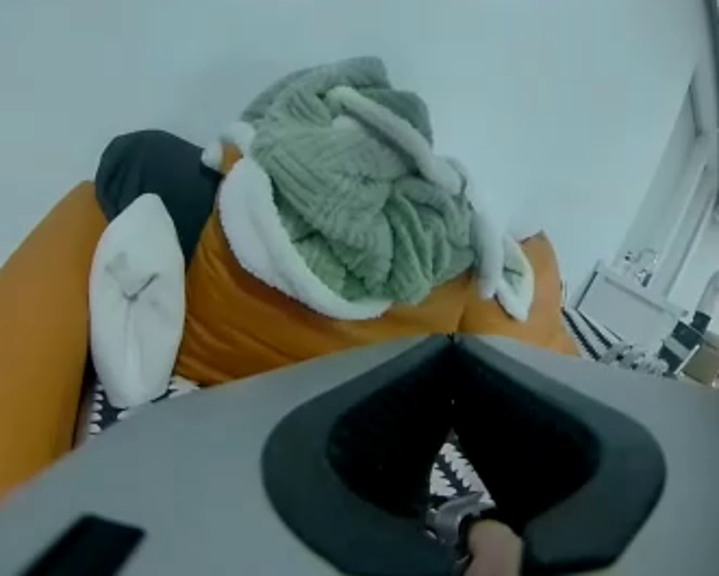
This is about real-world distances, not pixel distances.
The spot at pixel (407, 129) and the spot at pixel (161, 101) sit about 41.0 centimeters from each other.
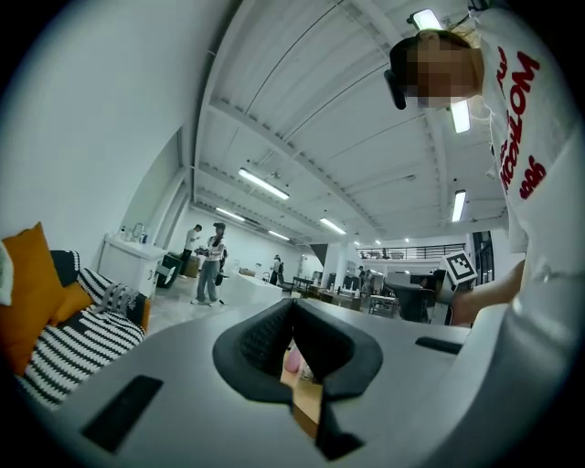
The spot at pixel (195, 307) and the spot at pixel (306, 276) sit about 437.7 centimeters from each other.
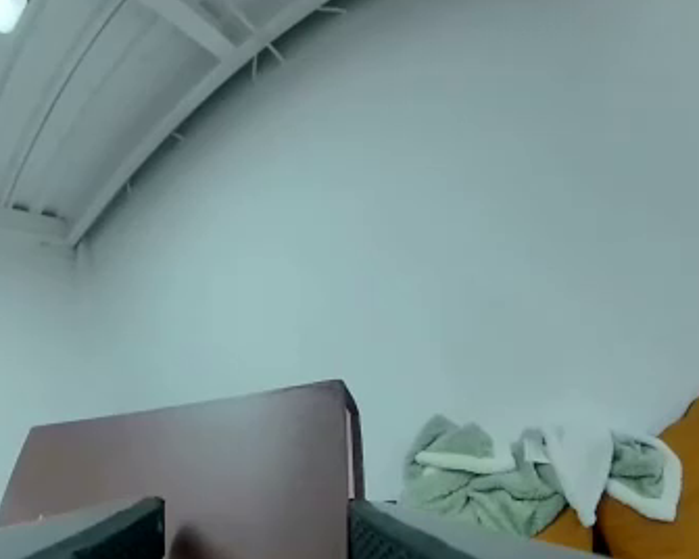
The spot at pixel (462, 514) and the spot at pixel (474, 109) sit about 127.9 centimeters from each other.
